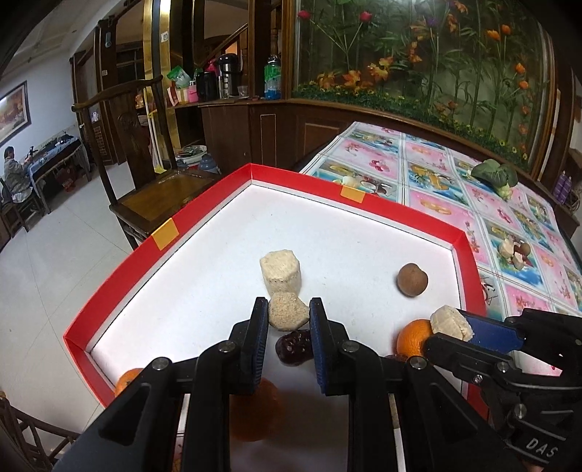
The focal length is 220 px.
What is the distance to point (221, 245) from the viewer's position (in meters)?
0.191

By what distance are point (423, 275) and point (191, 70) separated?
221.2 cm

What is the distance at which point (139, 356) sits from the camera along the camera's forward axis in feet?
0.370

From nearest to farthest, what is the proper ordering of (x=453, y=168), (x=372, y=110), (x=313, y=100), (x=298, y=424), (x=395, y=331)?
(x=298, y=424) < (x=395, y=331) < (x=453, y=168) < (x=372, y=110) < (x=313, y=100)

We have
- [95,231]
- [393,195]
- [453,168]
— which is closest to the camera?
[393,195]

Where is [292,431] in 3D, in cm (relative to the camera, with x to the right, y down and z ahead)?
(0.2, 9.9, 8.9)

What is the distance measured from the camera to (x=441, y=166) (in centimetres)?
42.7

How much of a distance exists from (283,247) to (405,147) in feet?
1.602

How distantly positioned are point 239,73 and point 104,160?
9.085 feet

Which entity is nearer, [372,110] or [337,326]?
[337,326]

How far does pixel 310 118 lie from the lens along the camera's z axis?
1.247 meters

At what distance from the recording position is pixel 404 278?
0.496ft

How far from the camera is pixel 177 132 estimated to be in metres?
1.628

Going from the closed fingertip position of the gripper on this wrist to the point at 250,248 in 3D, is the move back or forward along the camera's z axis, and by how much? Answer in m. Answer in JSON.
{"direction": "forward", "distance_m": 0.059}

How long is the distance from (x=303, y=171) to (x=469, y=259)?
0.244 m

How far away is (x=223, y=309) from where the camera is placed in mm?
145

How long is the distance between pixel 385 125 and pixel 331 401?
4.507 ft

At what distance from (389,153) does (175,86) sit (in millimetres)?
1787

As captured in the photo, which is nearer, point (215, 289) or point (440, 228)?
point (215, 289)

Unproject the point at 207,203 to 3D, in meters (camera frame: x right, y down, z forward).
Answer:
(-0.080, -0.042, 0.210)

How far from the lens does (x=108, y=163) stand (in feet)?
8.195

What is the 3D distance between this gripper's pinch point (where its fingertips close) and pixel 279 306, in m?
0.007

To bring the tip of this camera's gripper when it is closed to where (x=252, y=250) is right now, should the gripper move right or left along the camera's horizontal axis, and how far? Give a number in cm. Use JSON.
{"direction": "left", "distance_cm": 3.0}

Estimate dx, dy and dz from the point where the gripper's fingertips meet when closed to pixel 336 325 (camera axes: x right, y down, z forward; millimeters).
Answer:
(22, 1, -36)

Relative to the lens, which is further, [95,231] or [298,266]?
[95,231]

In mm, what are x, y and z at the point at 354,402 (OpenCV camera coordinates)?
(20, 48, 54)

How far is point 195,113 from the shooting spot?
165.7cm
